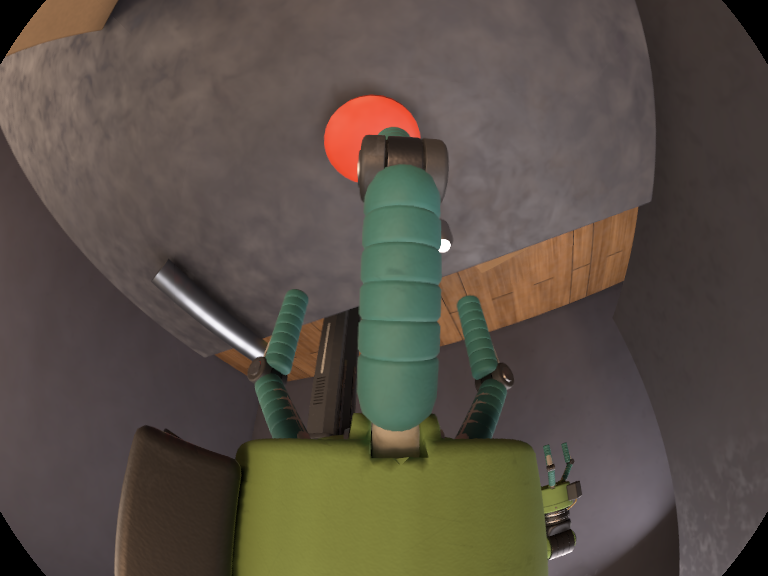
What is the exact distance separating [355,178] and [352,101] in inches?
3.09

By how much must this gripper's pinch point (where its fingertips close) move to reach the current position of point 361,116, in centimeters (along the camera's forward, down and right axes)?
(7.5, -14.0, -2.1)

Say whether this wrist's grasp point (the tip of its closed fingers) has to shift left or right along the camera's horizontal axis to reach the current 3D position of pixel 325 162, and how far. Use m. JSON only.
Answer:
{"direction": "left", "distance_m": 0.063}

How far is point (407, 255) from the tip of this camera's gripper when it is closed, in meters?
0.09

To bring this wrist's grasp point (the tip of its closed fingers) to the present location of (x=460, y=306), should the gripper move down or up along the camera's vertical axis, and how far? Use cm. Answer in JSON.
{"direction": "down", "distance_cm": 2.4}

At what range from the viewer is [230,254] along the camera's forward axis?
13.56 inches

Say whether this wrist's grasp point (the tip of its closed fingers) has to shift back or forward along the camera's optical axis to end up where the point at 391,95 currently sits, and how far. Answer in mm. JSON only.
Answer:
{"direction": "forward", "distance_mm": 78}

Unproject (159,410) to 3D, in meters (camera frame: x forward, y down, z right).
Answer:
(1.409, 0.954, -1.748)

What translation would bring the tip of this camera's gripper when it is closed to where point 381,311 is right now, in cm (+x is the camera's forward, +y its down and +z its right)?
(-9.1, 1.7, -0.1)

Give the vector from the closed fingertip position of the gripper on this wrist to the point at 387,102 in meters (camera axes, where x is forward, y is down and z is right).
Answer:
(0.067, -0.150, 0.002)

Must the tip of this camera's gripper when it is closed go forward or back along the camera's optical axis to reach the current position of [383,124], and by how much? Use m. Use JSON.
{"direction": "forward", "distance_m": 0.081}

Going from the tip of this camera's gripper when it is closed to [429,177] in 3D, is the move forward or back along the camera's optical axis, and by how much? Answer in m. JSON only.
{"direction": "back", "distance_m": 0.087}

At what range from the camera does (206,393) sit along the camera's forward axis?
1888 mm

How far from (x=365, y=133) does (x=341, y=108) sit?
0.109 feet

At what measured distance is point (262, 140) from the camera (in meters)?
0.23

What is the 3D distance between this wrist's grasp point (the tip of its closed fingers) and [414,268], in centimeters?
9.2

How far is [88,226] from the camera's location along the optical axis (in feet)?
0.90

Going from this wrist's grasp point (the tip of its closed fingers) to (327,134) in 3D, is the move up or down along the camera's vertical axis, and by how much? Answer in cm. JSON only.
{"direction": "up", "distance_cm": 13.0}

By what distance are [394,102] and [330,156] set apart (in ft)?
0.26

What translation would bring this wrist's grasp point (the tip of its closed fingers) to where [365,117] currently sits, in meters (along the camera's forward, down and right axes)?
(0.076, -0.139, -0.018)
